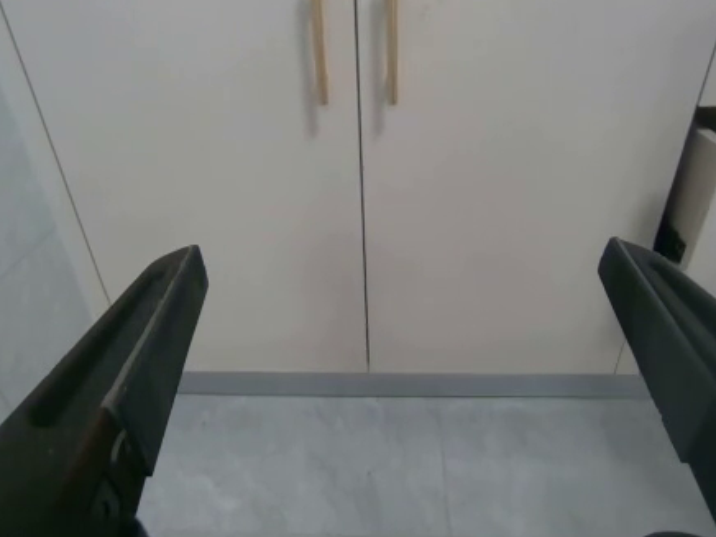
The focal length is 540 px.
**Question:** How far is the spot at pixel x=151, y=45 from where the picture was taken?
A: 36.5 cm
B: 63.7 cm
C: 20.9 cm
D: 12.0 cm
**Answer:** B: 63.7 cm

**Question:** What is the direct line distance between the spot at pixel x=25, y=230 and the spot at pixel x=386, y=527?
A: 34.1 cm
B: 67.6 cm
C: 17.2 cm
**Answer:** B: 67.6 cm

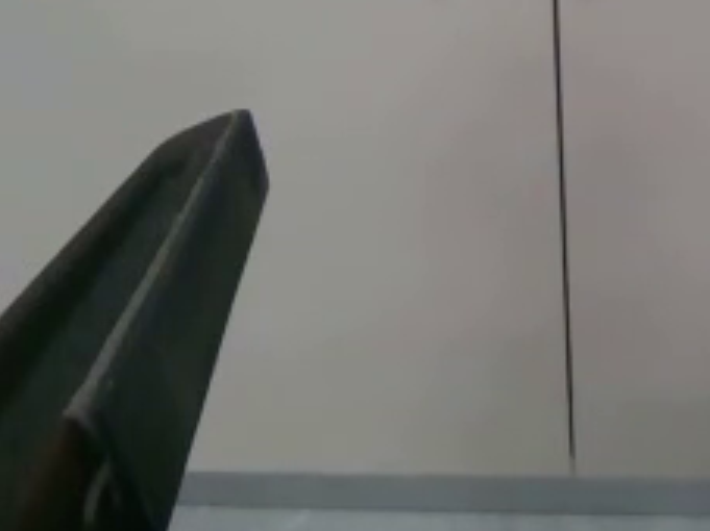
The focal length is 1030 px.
**Question:** How far is the spot at pixel x=245, y=14 from where the picture was taken?
A: 58.8 cm
B: 87.0 cm
**Answer:** A: 58.8 cm

**Question:** What is the direct line distance between the spot at pixel x=35, y=92 and the spot at pixel x=248, y=413?
A: 16.2 cm
B: 29.7 cm
**Answer:** B: 29.7 cm

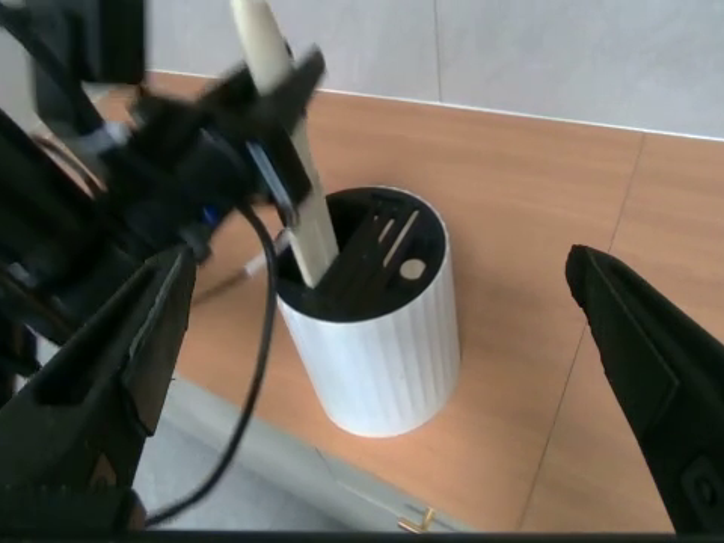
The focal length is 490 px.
**Question:** How far is the spot at pixel x=23, y=95 from where the picture was taken?
A: 51.2 cm
B: 96.9 cm
**Answer:** B: 96.9 cm

**Question:** What is the direct line distance between the spot at pixel x=484, y=400 and the spot at pixel x=23, y=95?
A: 47.9 cm
B: 105.1 cm
C: 21.8 cm
D: 9.9 cm
**Answer:** B: 105.1 cm

